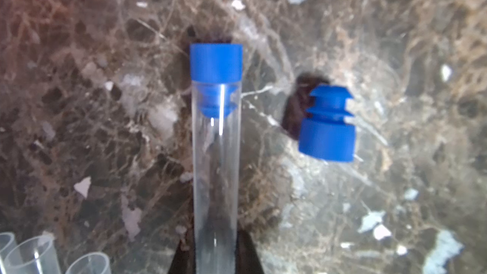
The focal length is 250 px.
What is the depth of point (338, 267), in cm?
9.7
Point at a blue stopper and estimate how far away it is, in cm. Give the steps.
Pixel: (327, 137)
Edges: (325, 159), (332, 86)
Span in pixels = √((332 − 325)² + (159 − 86)²) = 73 px
Actual span ≈ 2.0 cm
Depth = focal length × actual span / span in pixels = 250 × 2.0 / 73 = 6.8 cm
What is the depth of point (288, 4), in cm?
7.9
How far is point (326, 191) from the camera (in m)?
0.091
